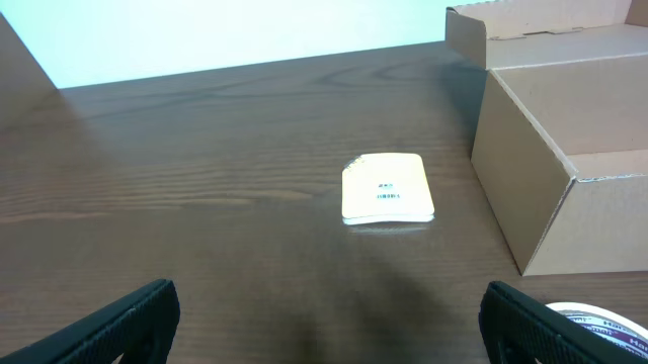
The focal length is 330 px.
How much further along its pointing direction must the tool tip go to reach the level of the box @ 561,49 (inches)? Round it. 10
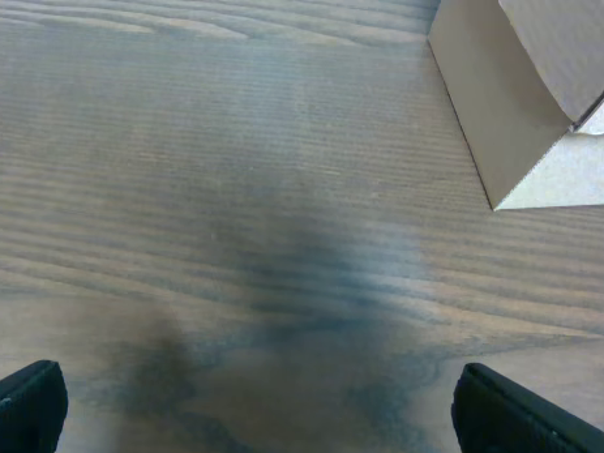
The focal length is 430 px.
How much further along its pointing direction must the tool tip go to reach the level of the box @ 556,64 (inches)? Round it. 4
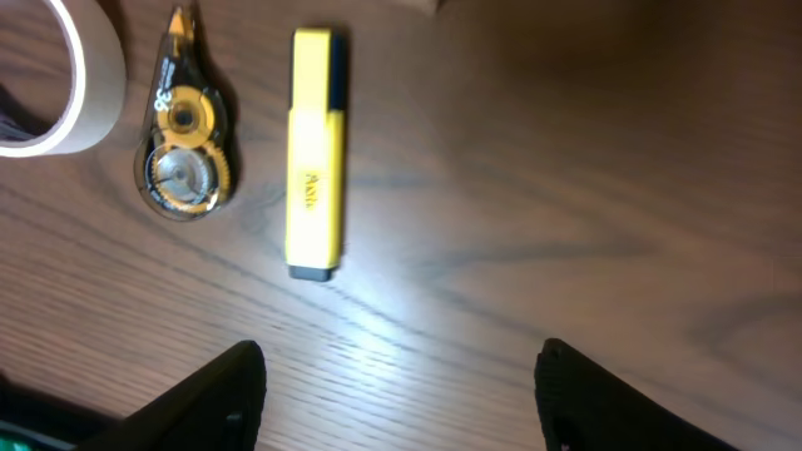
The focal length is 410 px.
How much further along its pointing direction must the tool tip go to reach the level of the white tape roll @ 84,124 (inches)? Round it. 5
